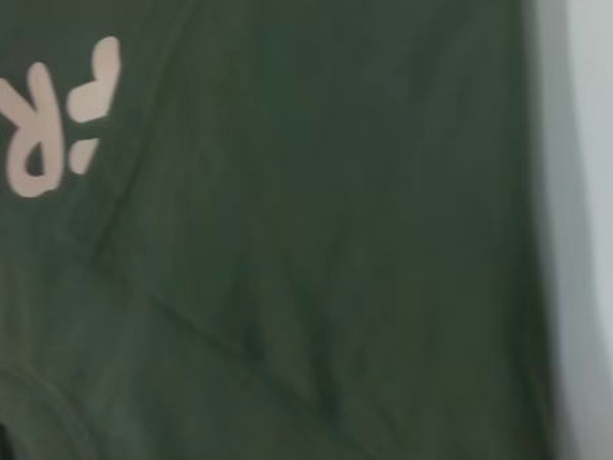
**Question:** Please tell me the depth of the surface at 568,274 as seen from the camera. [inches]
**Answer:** 8.5in.

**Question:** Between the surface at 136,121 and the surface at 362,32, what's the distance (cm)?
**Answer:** 9.6cm.

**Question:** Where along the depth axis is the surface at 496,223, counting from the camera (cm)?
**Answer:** 22.5cm.

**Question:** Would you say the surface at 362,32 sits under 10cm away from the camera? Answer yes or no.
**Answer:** No.

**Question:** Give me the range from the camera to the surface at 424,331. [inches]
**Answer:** 9.1in.

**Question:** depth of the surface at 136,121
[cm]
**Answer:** 30.4cm.

